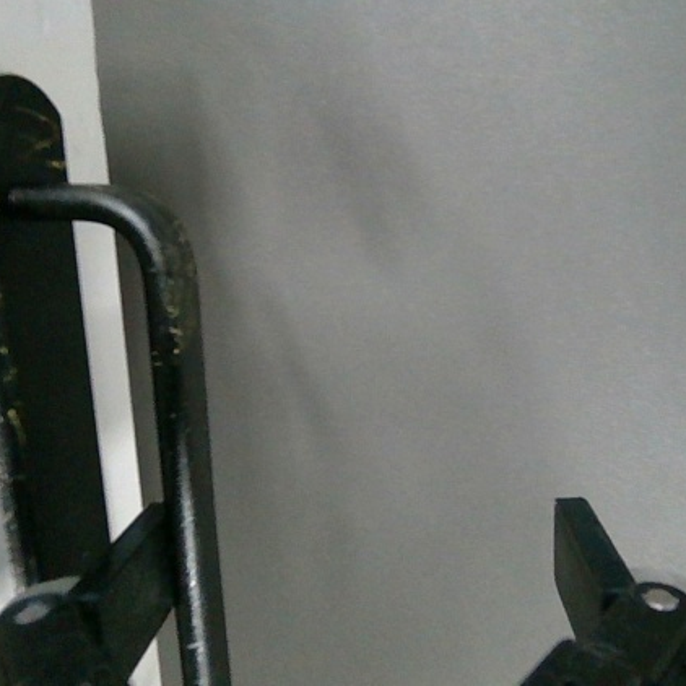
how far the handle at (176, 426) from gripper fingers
~2.6 inches
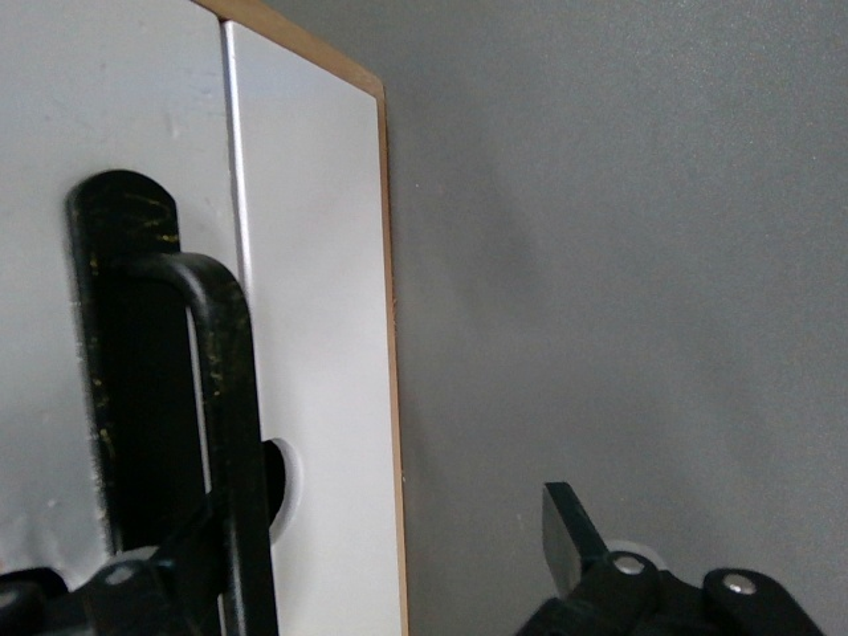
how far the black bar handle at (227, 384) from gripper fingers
~2.9 inches
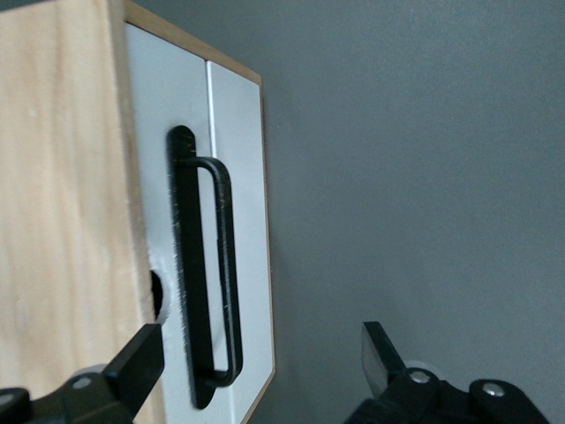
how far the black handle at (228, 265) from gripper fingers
~3.1 inches
